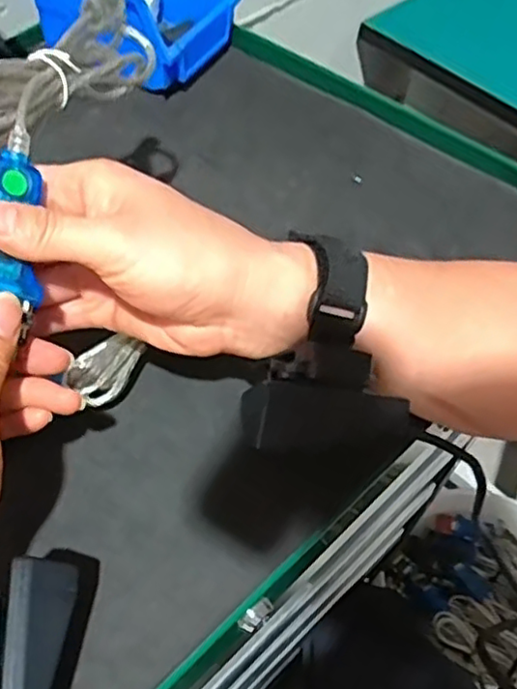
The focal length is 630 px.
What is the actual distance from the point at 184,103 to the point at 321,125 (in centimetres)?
10.8

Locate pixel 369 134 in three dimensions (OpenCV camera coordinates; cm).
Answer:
(7.5, -14.1, 53.1)

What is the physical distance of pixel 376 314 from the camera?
1.004 ft

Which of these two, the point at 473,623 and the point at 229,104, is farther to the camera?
the point at 473,623

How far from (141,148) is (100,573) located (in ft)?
1.12

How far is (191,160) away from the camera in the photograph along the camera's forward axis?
1.688 ft

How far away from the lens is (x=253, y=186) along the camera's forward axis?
1.631 feet

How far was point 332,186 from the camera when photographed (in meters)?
0.49

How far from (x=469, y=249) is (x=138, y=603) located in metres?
0.33

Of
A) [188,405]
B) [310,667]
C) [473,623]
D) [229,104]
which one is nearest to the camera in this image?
[188,405]

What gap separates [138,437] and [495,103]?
0.64 metres

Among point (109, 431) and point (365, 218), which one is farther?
point (365, 218)

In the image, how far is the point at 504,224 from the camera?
0.48m

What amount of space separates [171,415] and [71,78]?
0.17 m

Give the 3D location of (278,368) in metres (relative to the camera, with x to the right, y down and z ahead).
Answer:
(0.008, 0.014, 0.293)

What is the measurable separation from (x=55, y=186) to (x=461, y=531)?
2.854 feet

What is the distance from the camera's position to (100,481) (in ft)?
1.06

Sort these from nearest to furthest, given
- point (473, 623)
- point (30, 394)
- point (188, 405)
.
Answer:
1. point (30, 394)
2. point (188, 405)
3. point (473, 623)

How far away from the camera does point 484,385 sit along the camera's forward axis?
1.080 ft

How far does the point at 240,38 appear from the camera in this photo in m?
0.60

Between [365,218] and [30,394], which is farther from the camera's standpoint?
[365,218]

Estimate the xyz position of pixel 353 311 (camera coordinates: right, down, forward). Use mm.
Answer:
(40, -10, 301)

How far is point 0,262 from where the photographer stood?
0.28 meters
